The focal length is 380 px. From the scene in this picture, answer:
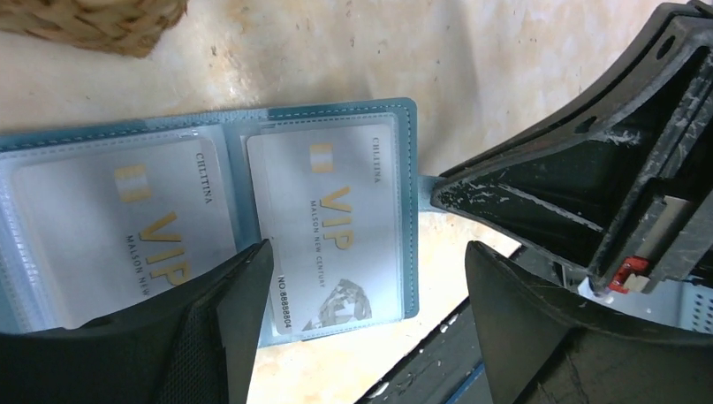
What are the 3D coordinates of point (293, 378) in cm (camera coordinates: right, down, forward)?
(-3.2, 8.9, 19.3)

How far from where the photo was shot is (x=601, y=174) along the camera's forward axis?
0.153 metres

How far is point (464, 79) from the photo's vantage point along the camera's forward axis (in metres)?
0.214

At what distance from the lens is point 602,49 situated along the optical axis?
296 millimetres

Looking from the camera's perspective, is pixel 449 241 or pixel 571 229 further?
pixel 449 241

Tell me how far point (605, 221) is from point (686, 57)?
6.7cm

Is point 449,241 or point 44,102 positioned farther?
point 449,241

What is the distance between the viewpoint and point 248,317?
0.120 m

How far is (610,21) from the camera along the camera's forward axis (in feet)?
0.962

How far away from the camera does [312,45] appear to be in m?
0.159

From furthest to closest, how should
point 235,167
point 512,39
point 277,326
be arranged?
1. point 512,39
2. point 277,326
3. point 235,167

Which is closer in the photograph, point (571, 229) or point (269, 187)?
point (269, 187)

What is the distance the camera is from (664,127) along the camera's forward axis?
12.2 centimetres

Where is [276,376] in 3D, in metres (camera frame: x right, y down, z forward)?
(-0.039, 0.085, 0.187)

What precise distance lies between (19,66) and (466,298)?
25.6 centimetres

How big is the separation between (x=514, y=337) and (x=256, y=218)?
3.89 inches

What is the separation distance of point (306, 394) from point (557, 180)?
0.163m

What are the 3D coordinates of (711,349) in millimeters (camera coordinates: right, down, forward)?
(39, 16, 41)

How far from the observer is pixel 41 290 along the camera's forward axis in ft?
0.392

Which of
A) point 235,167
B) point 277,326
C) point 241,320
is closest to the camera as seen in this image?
point 241,320

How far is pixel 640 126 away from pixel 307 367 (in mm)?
181

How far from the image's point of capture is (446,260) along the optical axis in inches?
9.54

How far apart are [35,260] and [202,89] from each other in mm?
75
